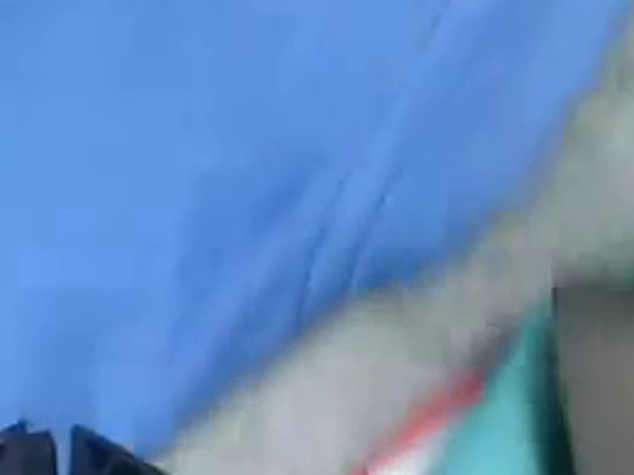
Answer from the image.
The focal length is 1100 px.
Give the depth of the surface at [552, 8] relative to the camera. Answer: 19.6 cm
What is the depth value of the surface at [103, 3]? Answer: 18.4 cm
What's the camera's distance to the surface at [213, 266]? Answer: 19.3 cm
